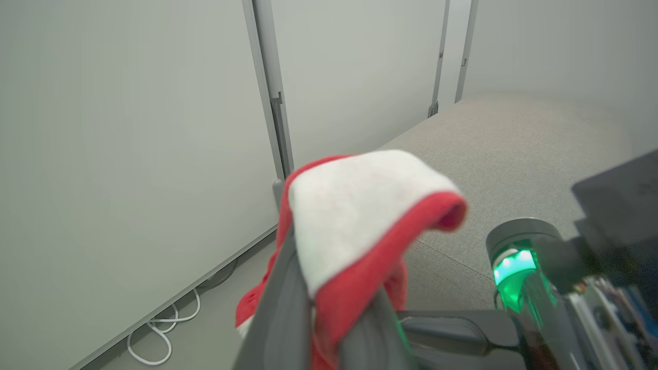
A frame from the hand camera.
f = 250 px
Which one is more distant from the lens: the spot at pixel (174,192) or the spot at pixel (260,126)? spot at pixel (260,126)
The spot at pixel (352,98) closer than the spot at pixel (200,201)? No
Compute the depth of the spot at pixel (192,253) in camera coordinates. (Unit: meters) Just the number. 0.655
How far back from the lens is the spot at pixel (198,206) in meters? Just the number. 0.632
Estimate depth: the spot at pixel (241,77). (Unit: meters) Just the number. 0.612
